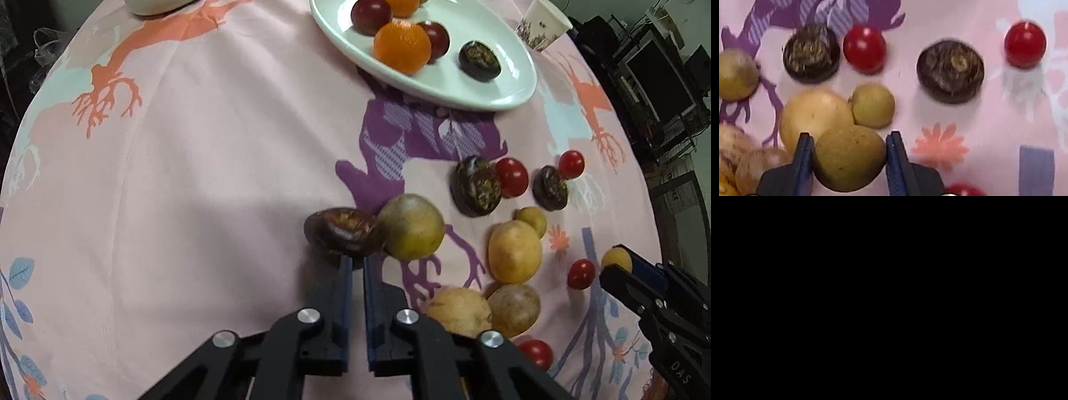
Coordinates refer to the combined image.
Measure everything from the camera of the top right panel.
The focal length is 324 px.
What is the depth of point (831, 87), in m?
0.225
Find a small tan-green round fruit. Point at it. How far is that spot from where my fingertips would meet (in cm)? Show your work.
Where the fingertips would meet: pixel (854, 150), depth ≈ 12.9 cm
Small tan-green round fruit: pixel (849, 157), depth ≈ 10.7 cm
Ahead = object depth - fingertip depth = 10.7 - 12.9 = -2.2 cm
Right of the fingertips ≈ -0.2 cm
Down from the fingertips ≈ -0.3 cm
Straight-line distance = √(ahead² + right² + down²) = √((-2.2)² + (-0.2)² + (-0.3)²) = 2.2 cm
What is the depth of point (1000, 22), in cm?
22.5
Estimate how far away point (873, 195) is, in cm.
17.8
